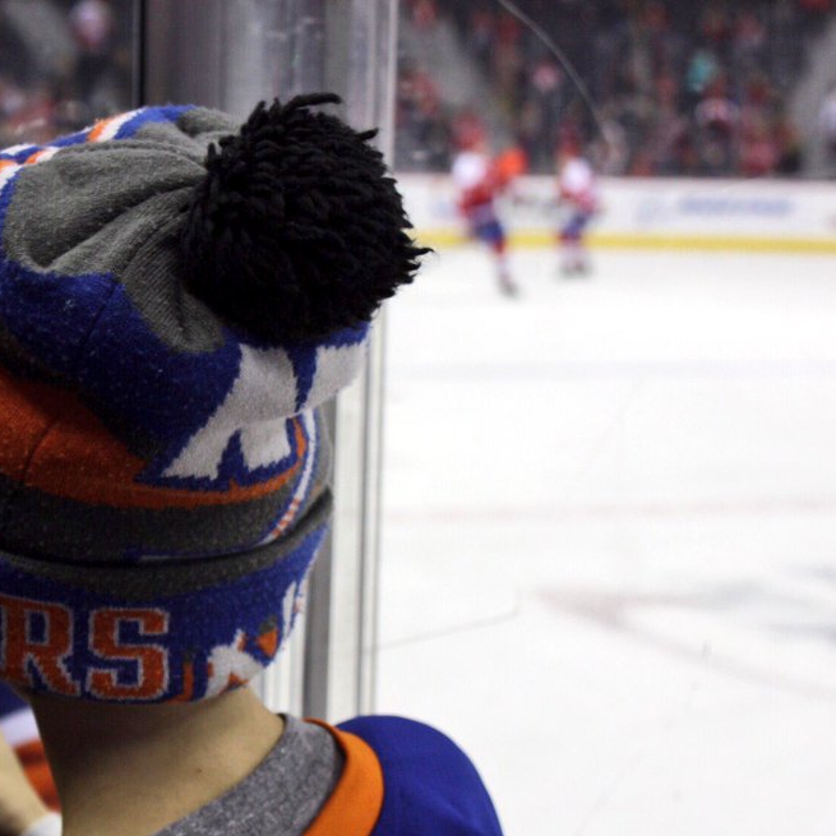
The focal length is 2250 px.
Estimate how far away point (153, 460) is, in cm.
86.4
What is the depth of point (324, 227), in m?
0.849
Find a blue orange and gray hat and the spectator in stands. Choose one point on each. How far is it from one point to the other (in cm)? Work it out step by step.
Blue orange and gray hat: pixel (137, 393), depth ≈ 84.8 cm
Spectator in stands: pixel (183, 587), depth ≈ 89.1 cm
Difference in the image plane ≈ 7.6 cm
Depth difference = 89.1 − 84.8 = 4.3 cm
Distance = √(difference in the image plane² + depth difference²) = √(7.6² + 4.3²) = 8.7 cm
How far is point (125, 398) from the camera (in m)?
0.850
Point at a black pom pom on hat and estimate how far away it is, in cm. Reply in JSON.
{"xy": [295, 223], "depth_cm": 84.3}
